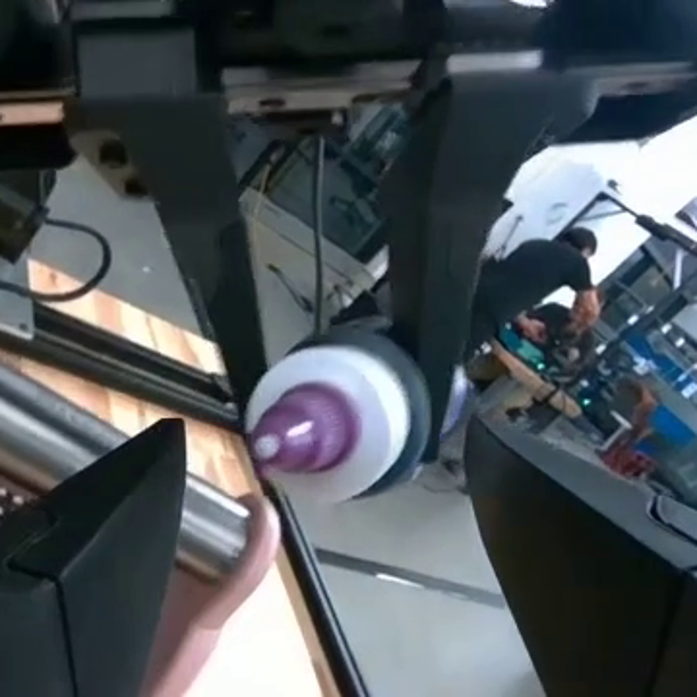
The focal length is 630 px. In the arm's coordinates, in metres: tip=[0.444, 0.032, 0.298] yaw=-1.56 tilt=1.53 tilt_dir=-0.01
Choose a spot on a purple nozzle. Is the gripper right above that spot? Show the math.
Purple nozzle: at (295, 434)
Going straight down, the gripper lands at: (343, 451)
Gap right in the picture: about -0.012 m
Gap up in the picture: about -0.009 m, after correcting for the viewing angle (in raw pixels, the point is above the landing spot)
Picture right, in the arm's axes = (cos(yaw), sin(yaw)) = (cos(-1.56), sin(-1.56)) = (0.011, -1.000)
Picture up, in the arm's axes = (-sin(yaw), cos(yaw)) = (1.000, 0.011)
Move = gap right * picture right + gap up * picture up = -0.012 * (0.011, -1.000) + (-0.009) * (1.000, 0.011) = (-0.009, 0.012) m
New position = tip + move = (0.444, 0.032) + (-0.009, 0.012) = (0.435, 0.044) m
Distance to move = sqrt((-0.009)^2 + 0.012^2) = 0.015 m
Lined up (within 0.02 m)? 0.015 < 0.02, so yes
